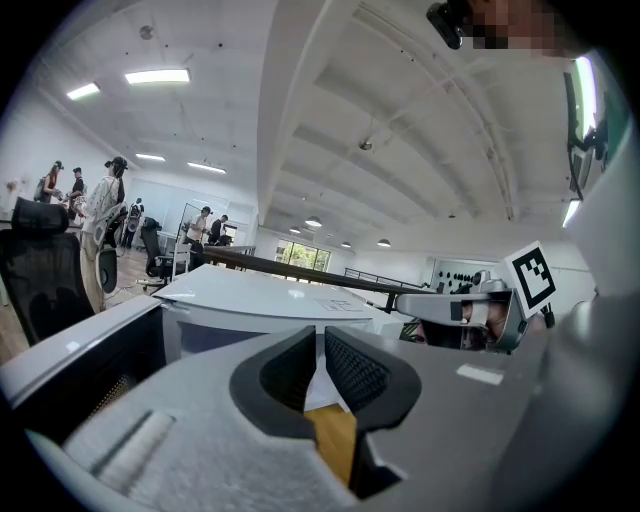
(1) Could you check which is nearer to the camera, the spot at <435, 172> or the spot at <191, 302>? Tell me briefly.
Solution: The spot at <191, 302> is nearer the lens.
(2) depth from camera for the spot at <350, 252>
In cm, please. Tell me briefly.
Solution: Approximately 530.0 cm.
(3) What distance is the spot at <190, 330> from the camera at? In cm, please. Tell me briefly.
Solution: Looks like 14.6 cm.
(4) camera to the spot at <225, 324> distance pls
In cm, please. Tell me briefly.
Solution: Its depth is about 16.5 cm.
(5) What depth would a depth sensor at the camera report for the spot at <228, 326>? In cm, please. Tell me briefly.
Solution: Around 16.6 cm.
